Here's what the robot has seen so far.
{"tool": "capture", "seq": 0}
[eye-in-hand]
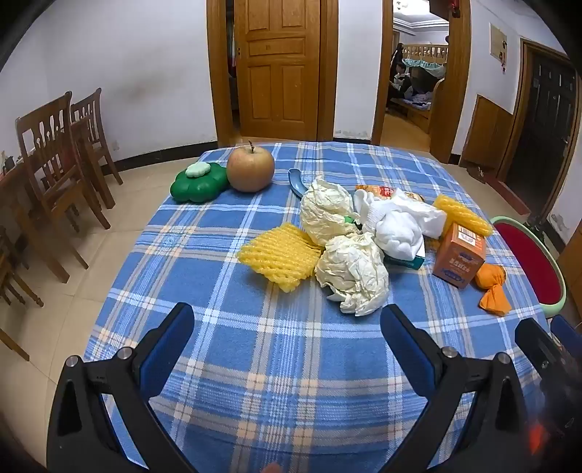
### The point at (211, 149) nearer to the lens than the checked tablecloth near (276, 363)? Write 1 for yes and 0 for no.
0

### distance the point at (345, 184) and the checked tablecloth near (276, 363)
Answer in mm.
About 270 millimeters.

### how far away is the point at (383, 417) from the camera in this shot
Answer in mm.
About 111 millimeters.

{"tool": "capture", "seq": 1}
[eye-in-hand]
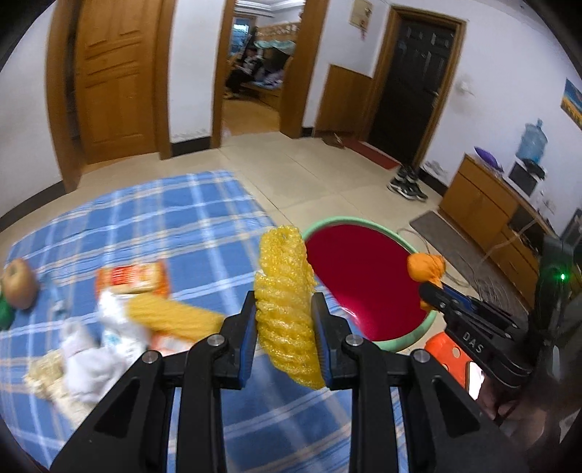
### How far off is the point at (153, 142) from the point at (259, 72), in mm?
About 3074 millimeters.

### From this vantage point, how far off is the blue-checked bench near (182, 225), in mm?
About 295 millimeters.

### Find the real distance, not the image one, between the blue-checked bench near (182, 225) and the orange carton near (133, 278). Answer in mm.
About 116 millimeters.

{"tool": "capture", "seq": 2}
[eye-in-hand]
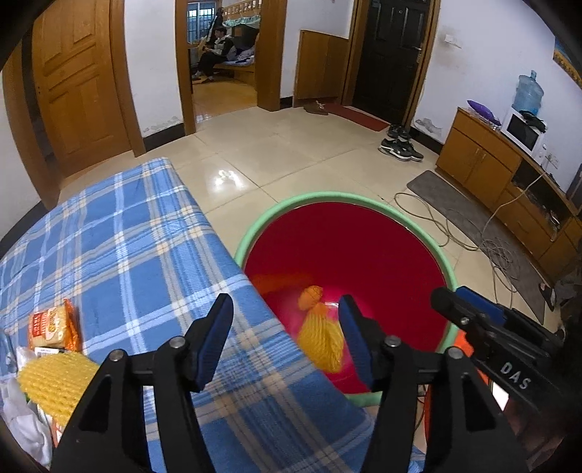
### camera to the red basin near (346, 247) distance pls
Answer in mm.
About 334 millimeters.

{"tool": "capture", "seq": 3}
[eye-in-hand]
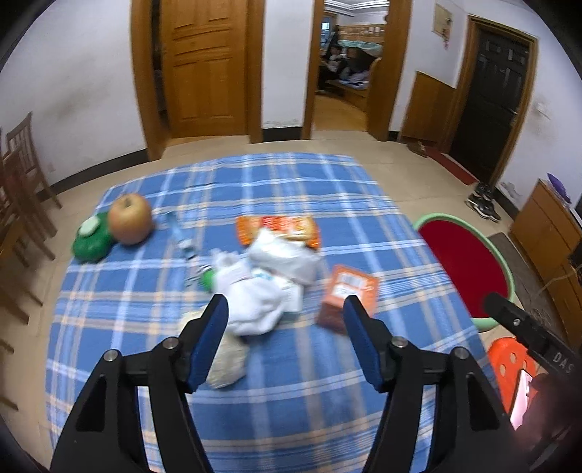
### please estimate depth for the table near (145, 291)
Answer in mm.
About 214 millimeters.

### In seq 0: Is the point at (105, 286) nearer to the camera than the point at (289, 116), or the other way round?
The point at (105, 286).

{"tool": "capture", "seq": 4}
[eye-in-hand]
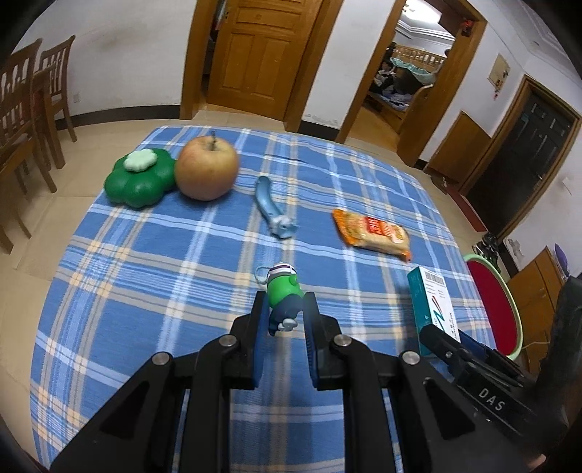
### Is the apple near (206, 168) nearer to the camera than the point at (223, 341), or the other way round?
The point at (223, 341).

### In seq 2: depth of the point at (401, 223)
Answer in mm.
About 262 millimeters.

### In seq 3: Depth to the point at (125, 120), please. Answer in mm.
About 1199 millimeters.

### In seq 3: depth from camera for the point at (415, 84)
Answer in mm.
About 1578 millimeters.

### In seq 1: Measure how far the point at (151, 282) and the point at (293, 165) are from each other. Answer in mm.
About 1646 millimeters.

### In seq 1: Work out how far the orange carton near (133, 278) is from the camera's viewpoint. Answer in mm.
About 199 millimeters.

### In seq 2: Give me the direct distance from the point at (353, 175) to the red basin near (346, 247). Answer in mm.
About 1082 millimeters.

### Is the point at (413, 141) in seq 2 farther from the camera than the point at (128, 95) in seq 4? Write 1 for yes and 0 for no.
1

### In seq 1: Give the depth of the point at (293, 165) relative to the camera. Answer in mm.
About 1709 millimeters.

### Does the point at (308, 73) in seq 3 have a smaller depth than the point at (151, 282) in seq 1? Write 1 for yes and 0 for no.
0

